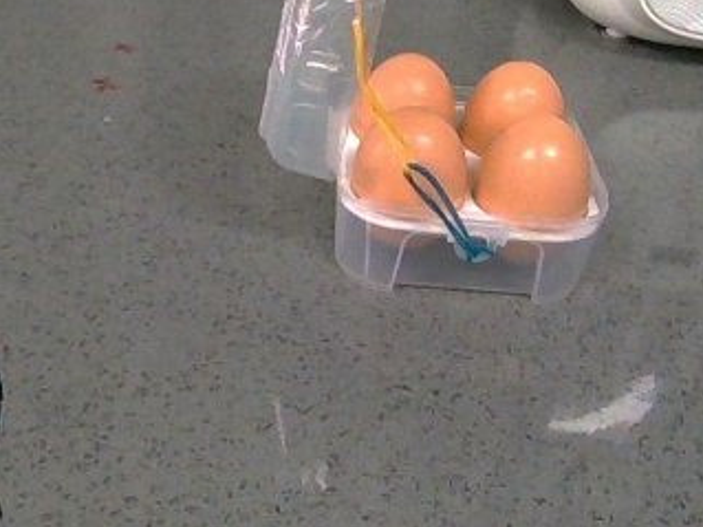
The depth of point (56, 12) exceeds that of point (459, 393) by 0.222 meters.
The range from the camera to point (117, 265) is 0.326 meters.
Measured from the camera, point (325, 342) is 0.305 meters away.
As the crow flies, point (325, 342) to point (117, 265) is 0.085 meters.
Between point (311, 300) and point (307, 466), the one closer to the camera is point (307, 466).
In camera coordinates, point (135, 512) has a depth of 0.242 meters.
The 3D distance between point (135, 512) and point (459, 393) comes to 0.110 meters.
